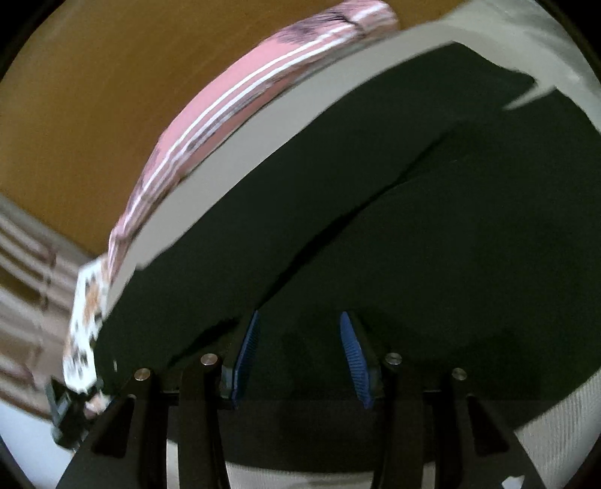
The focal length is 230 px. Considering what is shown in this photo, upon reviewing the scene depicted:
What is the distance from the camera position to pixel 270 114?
369 millimetres

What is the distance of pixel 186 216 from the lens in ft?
1.290

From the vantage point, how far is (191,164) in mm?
430

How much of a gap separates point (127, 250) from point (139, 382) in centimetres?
74.8

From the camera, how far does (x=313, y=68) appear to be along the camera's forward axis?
310mm

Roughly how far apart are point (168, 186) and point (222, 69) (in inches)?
12.64

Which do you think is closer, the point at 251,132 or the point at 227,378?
the point at 227,378

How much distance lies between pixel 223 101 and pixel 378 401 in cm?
47.4

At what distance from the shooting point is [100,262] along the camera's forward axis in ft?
2.226

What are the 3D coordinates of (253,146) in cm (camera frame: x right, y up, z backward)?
(-7.5, 18.0, -34.9)

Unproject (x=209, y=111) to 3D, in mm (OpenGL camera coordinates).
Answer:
(-173, 279, -362)

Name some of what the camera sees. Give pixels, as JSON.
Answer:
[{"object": "pants", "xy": [431, 245]}, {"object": "floral cloth", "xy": [86, 320]}]

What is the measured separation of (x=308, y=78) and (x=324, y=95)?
109 mm

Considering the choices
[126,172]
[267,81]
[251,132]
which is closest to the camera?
[267,81]

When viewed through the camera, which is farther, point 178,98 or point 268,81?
point 178,98

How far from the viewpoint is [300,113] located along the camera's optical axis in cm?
31.6

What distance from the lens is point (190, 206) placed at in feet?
1.314

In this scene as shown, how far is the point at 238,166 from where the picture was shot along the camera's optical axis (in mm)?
349
